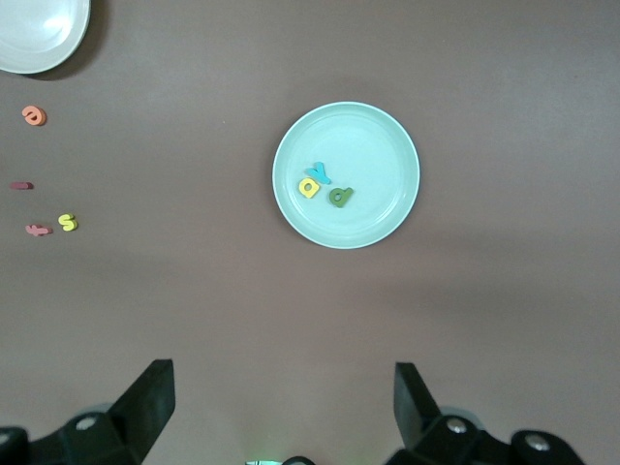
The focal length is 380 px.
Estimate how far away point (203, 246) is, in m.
0.57
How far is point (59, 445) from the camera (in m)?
0.10
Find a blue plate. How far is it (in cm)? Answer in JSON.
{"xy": [364, 149], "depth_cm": 51.6}
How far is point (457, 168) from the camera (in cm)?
52.3
